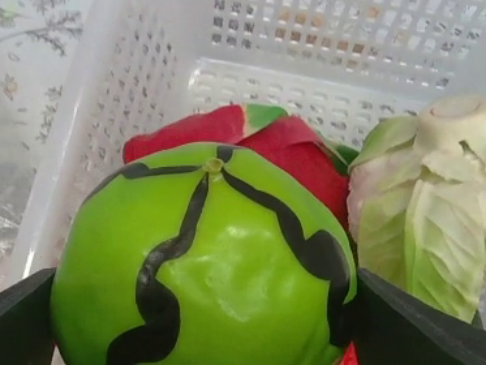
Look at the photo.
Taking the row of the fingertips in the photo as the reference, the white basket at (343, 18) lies above it.
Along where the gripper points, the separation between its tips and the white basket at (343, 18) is 22cm.
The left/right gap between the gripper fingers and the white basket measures 8cm right.
